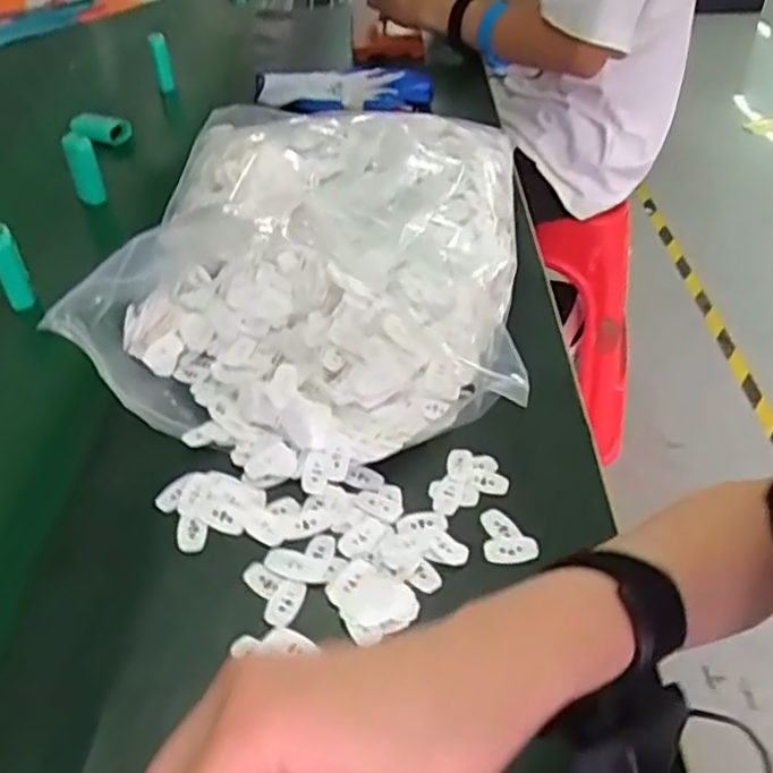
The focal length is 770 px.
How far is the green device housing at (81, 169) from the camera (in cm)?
79.2
